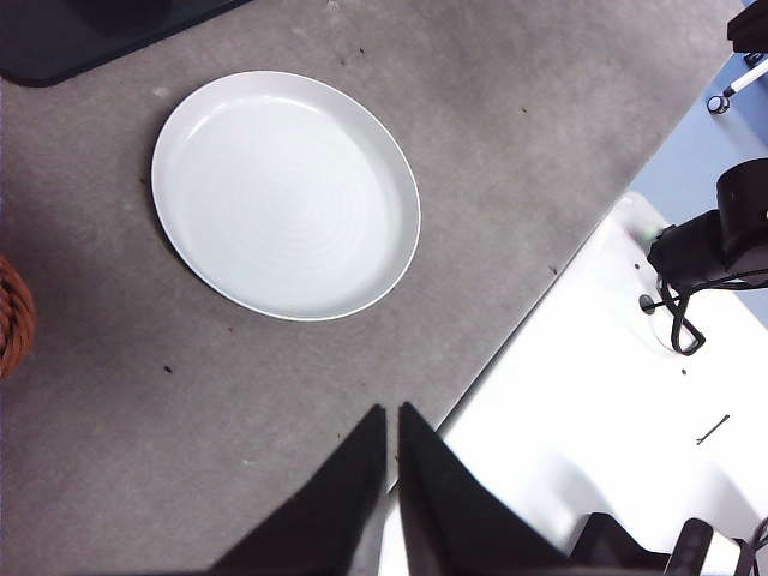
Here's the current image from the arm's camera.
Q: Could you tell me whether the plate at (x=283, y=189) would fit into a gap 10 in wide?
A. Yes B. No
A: A
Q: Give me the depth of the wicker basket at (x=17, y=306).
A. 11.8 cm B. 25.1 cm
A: B
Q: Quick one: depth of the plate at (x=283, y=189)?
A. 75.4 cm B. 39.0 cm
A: B
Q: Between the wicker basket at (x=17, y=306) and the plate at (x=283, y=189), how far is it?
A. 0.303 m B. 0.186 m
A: B
